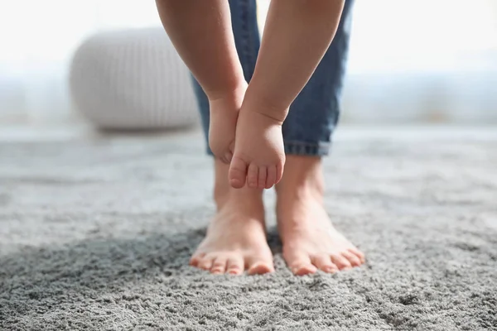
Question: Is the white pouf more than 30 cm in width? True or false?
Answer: True.

